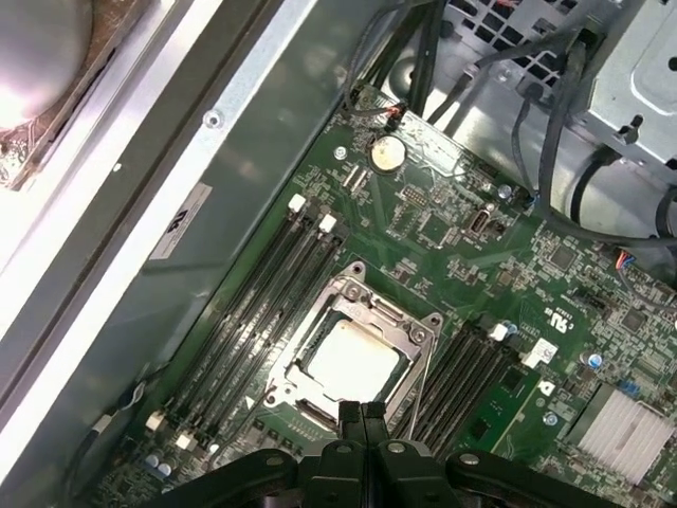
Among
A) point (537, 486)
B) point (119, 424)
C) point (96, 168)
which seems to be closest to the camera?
point (537, 486)

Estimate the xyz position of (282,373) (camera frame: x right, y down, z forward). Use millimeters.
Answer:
(-31, 68, 249)

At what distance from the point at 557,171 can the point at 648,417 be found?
15.7 cm

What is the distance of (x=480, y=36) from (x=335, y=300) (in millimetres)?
181

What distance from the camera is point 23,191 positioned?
271 mm

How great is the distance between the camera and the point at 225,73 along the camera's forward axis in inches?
3.97

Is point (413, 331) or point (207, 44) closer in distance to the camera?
point (207, 44)

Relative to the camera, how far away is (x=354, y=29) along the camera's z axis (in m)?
0.190

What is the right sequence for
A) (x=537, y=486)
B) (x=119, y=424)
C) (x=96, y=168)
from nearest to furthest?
1. (x=537, y=486)
2. (x=119, y=424)
3. (x=96, y=168)

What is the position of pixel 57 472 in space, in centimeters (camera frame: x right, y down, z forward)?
(-12.5, 9.6, 18.6)

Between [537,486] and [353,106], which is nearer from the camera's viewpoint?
[537,486]

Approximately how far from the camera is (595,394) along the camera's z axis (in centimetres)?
25.3

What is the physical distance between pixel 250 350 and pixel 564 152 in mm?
231

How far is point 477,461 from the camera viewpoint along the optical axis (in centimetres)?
10.7

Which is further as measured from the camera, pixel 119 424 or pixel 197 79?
pixel 119 424

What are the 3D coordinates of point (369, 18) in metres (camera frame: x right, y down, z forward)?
(0.016, -0.117, 0.202)

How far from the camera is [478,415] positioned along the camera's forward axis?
9.60 inches

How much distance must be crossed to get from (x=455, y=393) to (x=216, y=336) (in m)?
0.147

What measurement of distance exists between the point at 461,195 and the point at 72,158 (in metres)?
0.250

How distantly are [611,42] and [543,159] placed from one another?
5.3cm

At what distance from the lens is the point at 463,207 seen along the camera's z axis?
0.823 ft

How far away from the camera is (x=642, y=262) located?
0.867ft

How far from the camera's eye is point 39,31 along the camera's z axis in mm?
243
